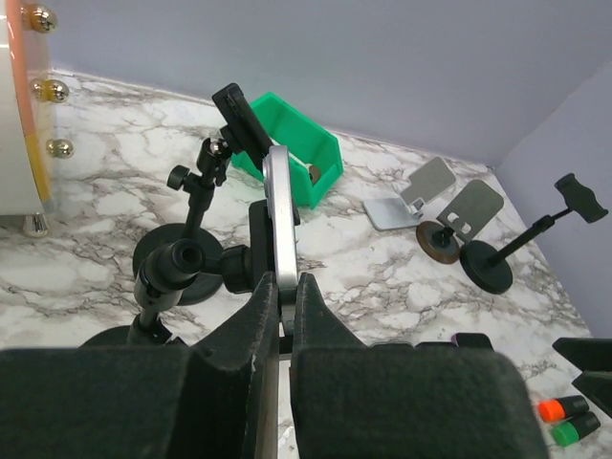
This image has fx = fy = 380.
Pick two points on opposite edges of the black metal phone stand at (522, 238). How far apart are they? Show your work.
Real size ≈ 22.8 cm
Edges: (471, 278), (589, 188)
Apparent size = √((589 - 471)² + (278 - 188)²) = 148 px
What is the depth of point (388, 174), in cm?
76.7
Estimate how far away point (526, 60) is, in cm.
73.2
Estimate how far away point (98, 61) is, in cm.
59.8
